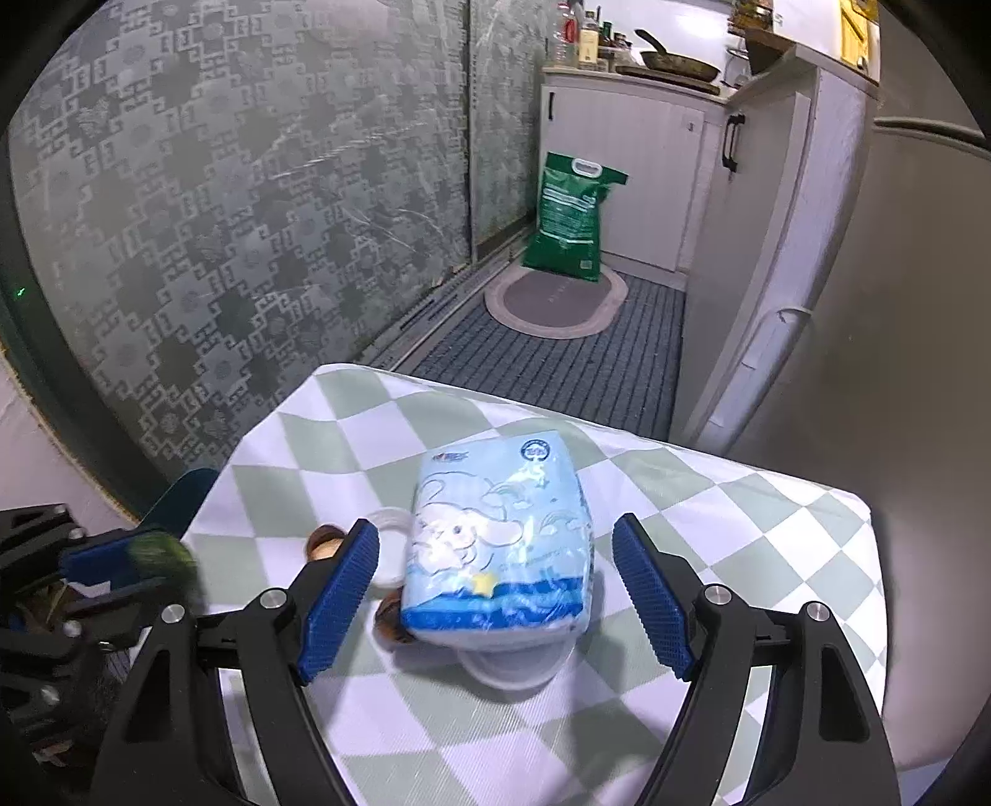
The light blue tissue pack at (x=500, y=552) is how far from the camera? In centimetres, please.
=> 11.1
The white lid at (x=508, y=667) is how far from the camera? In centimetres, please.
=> 10.1
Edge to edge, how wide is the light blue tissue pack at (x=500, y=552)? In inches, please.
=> 2.2
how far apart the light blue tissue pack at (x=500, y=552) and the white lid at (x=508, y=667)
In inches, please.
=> 1.5
